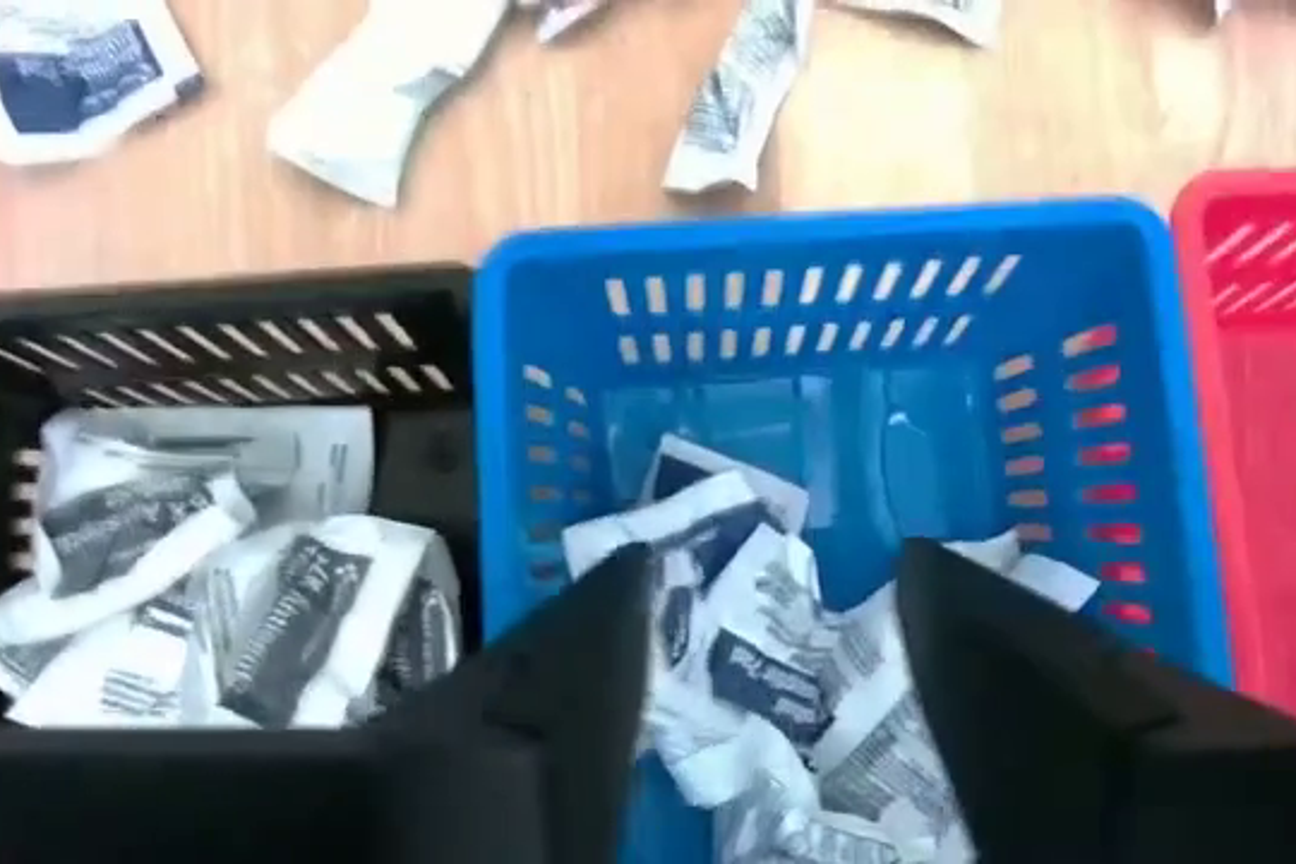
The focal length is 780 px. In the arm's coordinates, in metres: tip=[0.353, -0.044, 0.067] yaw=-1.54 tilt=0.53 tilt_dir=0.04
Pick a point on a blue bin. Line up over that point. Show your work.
Blue bin: pixel (860, 313)
Spot straight below the gripper: (752, 570)
Offset right in the picture ~ 0.021 m
Offset up in the picture ~ 0.049 m
Picture right, in the arm's axes = (cos(yaw), sin(yaw)) = (cos(-1.54), sin(-1.54)) = (0.031, -1.000)
Picture up, in the arm's axes = (-sin(yaw), cos(yaw)) = (1.000, 0.031)
Move = offset right * picture right + offset up * picture up = 0.021 * (0.031, -1.000) + 0.049 * (1.000, 0.031) = (0.050, -0.019) m
Target = tip + move = (0.353, -0.044) + (0.050, -0.019) = (0.403, -0.063) m
Length of the move = sqrt(0.050**2 + (-0.019)**2) = 0.053 m
Lined up already (within 0.02 m)? 0.053 >= 0.02, so no
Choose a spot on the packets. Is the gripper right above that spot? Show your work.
Packets: pixel (752, 654)
Spot straight below the gripper: (752, 570)
Offset right in the picture ~ 0.000 m
Offset up in the picture ~ -0.016 m
Picture right, in the arm's axes = (cos(yaw), sin(yaw)) = (cos(-1.54), sin(-1.54)) = (0.031, -1.000)
Picture up, in the arm's axes = (-sin(yaw), cos(yaw)) = (1.000, 0.031)
Move = offset right * picture right + offset up * picture up = 0.000 * (0.031, -1.000) + (-0.016) * (1.000, 0.031) = (-0.016, 0.000) m
Target = tip + move = (0.353, -0.044) + (-0.016, 0.000) = (0.337, -0.044) m
Length of the move = sqrt((-0.016)**2 + 0.000**2) = 0.016 m
Lined up (within 0.02 m)? 0.016 < 0.02, so yes
